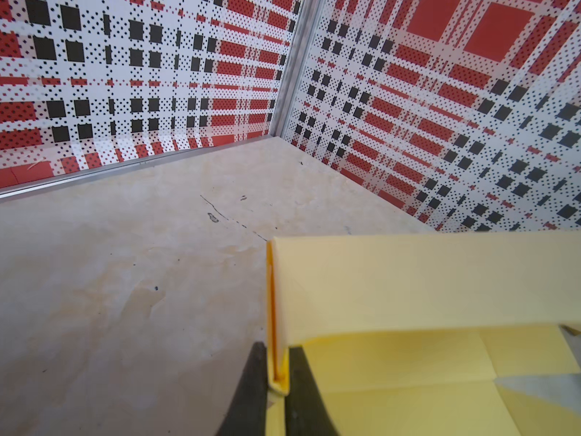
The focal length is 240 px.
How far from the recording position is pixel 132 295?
0.756ft

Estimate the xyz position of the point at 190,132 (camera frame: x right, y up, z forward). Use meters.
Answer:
(-0.211, 0.170, 0.504)

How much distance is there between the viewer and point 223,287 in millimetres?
272

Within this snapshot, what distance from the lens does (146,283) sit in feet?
0.80

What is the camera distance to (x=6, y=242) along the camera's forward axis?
225mm

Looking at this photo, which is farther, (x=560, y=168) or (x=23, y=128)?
(x=560, y=168)

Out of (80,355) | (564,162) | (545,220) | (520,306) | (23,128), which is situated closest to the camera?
(520,306)

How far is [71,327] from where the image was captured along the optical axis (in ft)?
0.64

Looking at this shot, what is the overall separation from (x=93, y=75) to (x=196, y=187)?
195mm

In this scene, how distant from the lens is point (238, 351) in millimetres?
227

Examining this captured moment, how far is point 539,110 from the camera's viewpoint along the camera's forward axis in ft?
1.54

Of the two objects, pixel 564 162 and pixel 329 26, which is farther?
pixel 329 26

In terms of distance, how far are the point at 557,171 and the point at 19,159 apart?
0.87m

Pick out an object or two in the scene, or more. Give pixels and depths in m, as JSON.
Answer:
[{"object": "paper box", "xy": [412, 287], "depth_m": 0.079}]

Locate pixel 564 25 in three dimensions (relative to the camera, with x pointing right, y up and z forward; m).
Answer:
(0.443, 0.293, 0.424)

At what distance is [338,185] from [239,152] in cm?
23.2

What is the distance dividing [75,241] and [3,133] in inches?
6.66

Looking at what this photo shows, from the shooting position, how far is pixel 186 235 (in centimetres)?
30.8
